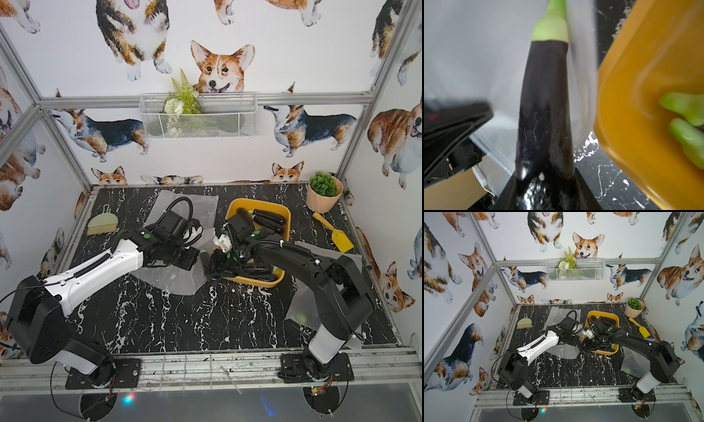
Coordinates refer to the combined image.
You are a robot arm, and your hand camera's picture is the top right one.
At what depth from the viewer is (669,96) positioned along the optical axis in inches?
4.56

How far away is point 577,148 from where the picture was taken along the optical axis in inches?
8.06

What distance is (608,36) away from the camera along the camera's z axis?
0.459 ft

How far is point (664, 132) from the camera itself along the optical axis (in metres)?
0.126

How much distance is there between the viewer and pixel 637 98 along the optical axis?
0.132m

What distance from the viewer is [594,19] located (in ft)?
0.464

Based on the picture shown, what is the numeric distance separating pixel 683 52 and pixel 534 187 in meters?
0.146

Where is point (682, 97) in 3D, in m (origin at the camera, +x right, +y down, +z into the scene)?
(0.095, -0.005, 0.110)

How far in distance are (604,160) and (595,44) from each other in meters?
0.152

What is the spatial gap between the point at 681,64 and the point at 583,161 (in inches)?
6.59

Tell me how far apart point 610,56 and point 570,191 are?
79 mm

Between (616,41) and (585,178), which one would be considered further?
(585,178)

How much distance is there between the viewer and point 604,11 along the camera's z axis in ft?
0.445

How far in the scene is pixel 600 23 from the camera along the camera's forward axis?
5.51 inches

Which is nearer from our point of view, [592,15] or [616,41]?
[616,41]

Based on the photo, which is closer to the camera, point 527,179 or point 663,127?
point 527,179

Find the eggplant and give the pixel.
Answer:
(545, 109)

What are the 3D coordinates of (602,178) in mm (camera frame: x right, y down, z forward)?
(59, 110, 196)
